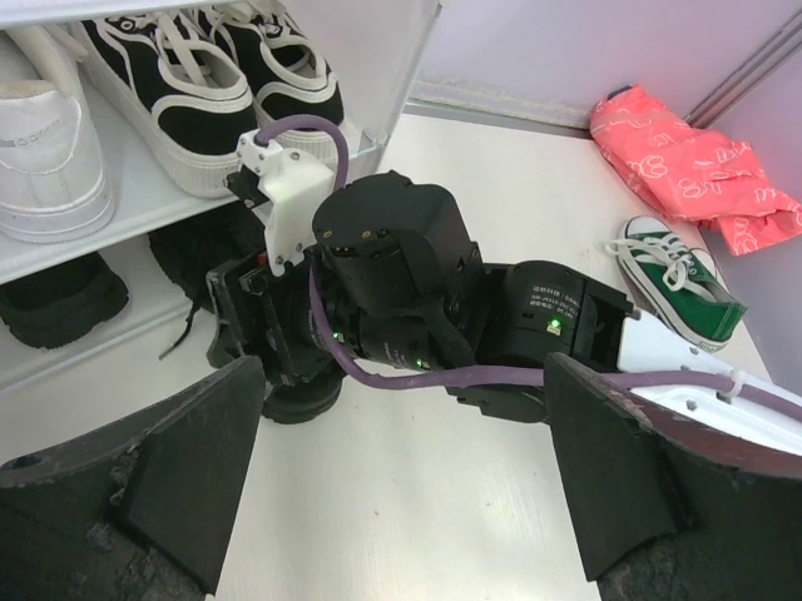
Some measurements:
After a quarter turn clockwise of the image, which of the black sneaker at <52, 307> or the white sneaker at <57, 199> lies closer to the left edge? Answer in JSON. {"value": "the black sneaker"}
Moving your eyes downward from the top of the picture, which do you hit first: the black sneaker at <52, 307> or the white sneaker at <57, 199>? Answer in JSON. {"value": "the white sneaker"}
